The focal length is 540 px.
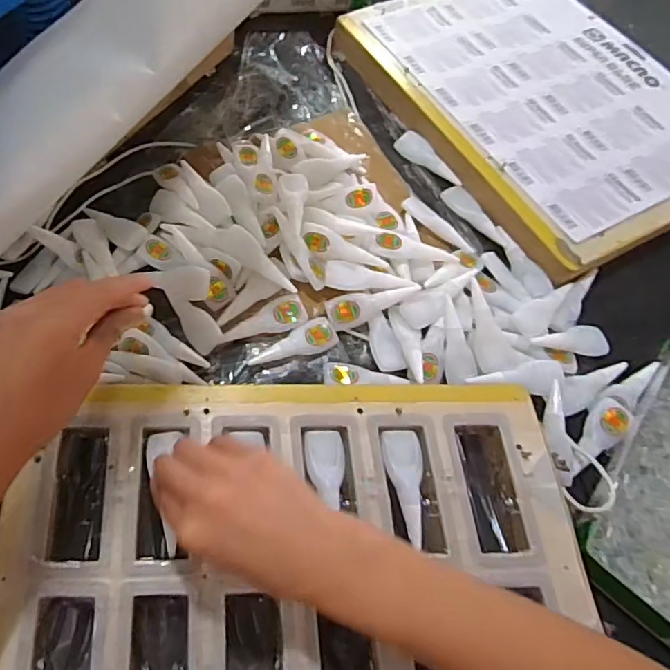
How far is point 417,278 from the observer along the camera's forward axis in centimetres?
54.5

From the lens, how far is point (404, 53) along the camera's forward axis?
654 millimetres

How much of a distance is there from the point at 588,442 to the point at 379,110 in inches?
16.44

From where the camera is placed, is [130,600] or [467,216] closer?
[130,600]

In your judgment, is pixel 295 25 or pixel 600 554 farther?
pixel 295 25

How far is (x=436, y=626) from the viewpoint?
0.32 meters

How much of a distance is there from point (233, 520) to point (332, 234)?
29.3cm

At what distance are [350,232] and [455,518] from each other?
25.6 cm

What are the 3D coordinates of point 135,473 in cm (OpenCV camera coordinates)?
(-15.2, 10.2, 39.1)

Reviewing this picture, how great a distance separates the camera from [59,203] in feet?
1.63

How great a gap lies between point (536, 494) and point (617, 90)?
0.51 m

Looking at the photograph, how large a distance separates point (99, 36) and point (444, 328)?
380mm

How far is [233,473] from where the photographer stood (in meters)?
0.32

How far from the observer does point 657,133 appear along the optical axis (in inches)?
27.01

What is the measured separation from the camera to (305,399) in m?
0.45

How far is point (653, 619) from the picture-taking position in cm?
45.8

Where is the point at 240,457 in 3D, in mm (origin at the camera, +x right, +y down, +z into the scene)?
(-60, 72, 326)

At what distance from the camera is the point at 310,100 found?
634 mm

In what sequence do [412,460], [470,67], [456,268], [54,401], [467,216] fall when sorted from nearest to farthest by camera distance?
1. [54,401]
2. [412,460]
3. [456,268]
4. [467,216]
5. [470,67]

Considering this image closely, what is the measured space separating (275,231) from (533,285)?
266 mm

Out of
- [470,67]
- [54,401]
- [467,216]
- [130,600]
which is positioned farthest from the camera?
[470,67]

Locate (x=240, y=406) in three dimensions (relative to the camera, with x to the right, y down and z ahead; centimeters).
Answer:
(-8.0, 5.6, 43.2)

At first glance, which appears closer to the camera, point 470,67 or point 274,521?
point 274,521
